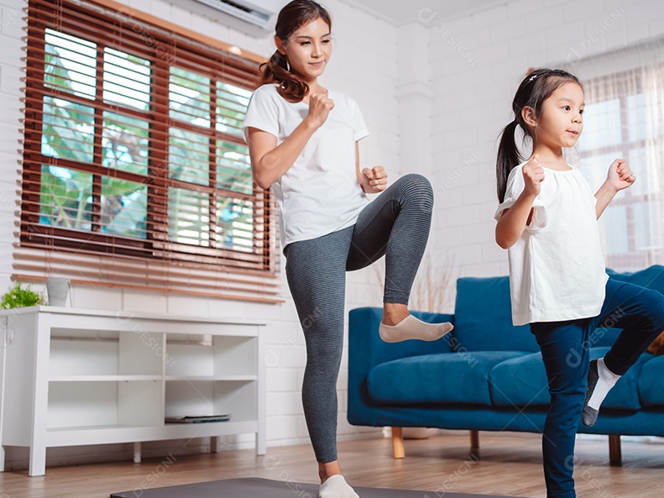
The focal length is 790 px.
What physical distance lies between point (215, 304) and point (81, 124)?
46.4 inches

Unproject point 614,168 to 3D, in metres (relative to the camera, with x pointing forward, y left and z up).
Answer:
(2.00, -0.73, 0.21)

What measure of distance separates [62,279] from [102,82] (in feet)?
3.87

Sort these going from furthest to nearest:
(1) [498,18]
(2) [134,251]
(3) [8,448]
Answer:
(1) [498,18], (2) [134,251], (3) [8,448]

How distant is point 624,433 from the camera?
2.85 metres

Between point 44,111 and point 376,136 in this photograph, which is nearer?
point 44,111

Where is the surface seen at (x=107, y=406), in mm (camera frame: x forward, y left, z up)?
(3871, 1087, -764)

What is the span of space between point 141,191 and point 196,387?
3.51 feet

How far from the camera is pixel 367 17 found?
575 centimetres

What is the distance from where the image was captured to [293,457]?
389 cm

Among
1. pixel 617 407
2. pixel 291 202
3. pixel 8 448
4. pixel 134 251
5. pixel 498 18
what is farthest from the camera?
pixel 498 18

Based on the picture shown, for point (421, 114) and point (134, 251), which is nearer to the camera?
point (134, 251)

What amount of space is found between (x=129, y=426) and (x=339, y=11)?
10.6ft

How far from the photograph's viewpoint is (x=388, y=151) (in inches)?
228

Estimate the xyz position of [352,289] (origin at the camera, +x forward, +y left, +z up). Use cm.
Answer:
(530, -14, -27)

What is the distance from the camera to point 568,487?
178 centimetres

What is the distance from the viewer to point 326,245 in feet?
7.26

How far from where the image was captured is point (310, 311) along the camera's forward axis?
86.9 inches

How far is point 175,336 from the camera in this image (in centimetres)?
417

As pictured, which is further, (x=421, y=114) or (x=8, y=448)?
(x=421, y=114)

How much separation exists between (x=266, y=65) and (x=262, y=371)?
2.04 m

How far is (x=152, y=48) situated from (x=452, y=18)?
2516 millimetres

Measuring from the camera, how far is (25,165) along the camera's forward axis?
12.2ft
